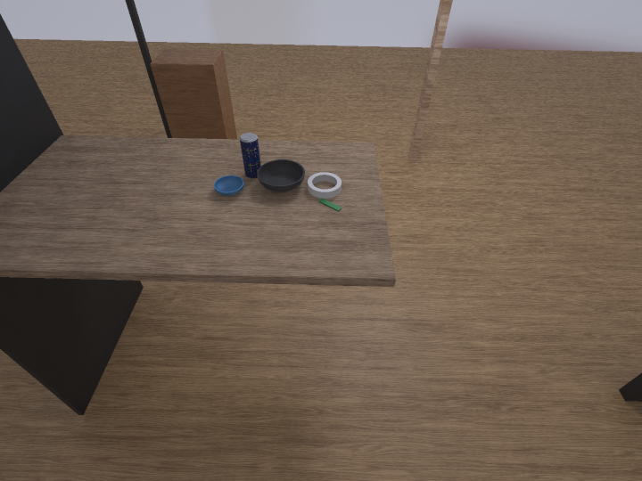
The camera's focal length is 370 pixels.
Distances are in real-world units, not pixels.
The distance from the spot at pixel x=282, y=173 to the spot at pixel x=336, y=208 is 0.242 meters.
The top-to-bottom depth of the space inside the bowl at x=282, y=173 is 0.039 meters.
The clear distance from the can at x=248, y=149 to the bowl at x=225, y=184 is 0.035 meters.
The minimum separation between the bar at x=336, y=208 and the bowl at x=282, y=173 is 0.078 meters.
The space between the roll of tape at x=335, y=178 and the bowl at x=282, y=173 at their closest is 0.013 meters.
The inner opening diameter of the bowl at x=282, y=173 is 0.135 meters.
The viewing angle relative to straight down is 46°.
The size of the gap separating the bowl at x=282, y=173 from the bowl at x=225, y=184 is 0.044 meters.
